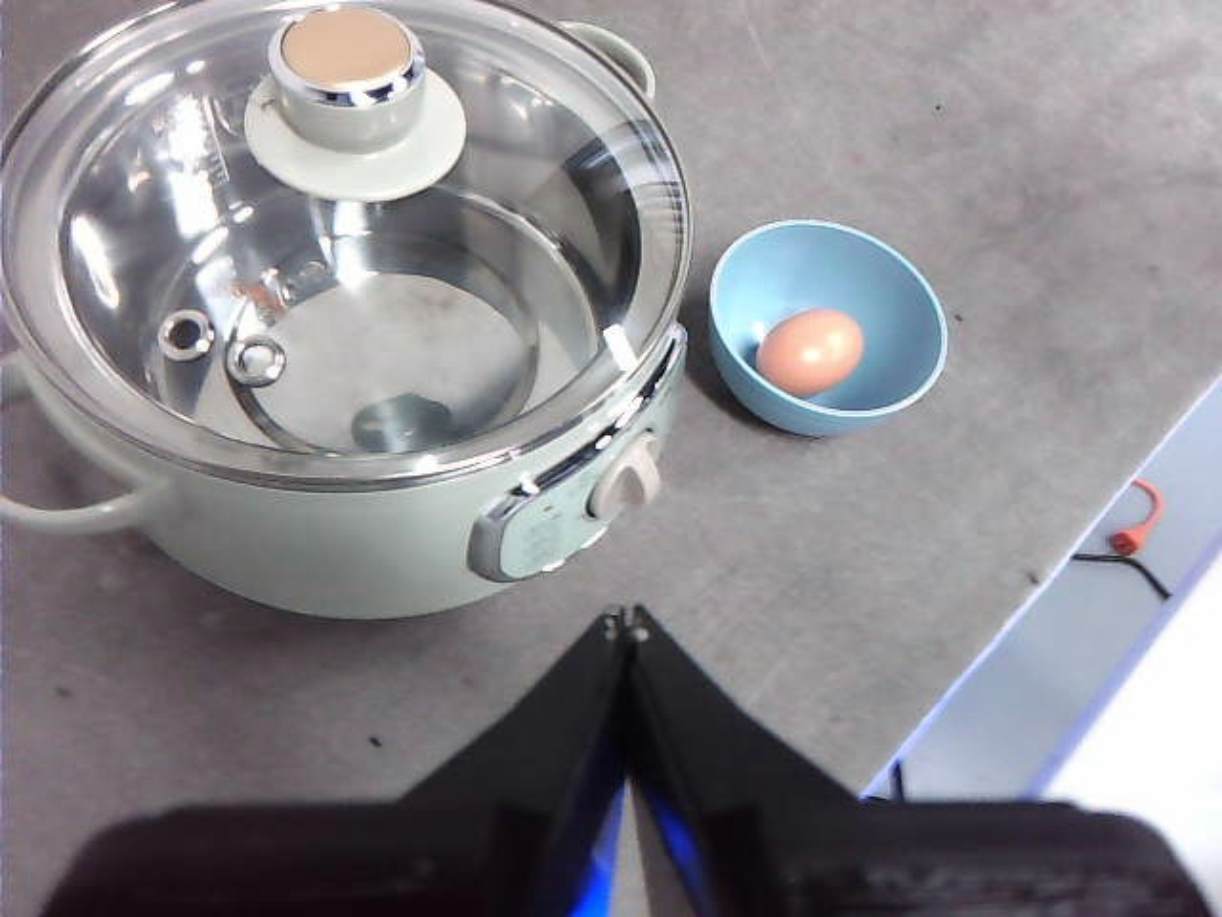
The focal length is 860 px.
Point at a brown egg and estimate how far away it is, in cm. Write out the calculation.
Position in the image: (808, 354)
Edges: (765, 378), (858, 325)
Apparent size = sqrt((858 - 765)**2 + (378 - 325)**2) = 107 px
Real size ~ 5.2 cm
Depth = focal length * real size / apparent size = 860 * 5.2 / 107 = 41.8 cm
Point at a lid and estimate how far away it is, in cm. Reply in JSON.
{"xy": [281, 329], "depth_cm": 39.6}
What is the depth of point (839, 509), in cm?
43.5
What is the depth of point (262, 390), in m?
0.382
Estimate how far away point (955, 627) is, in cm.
41.2
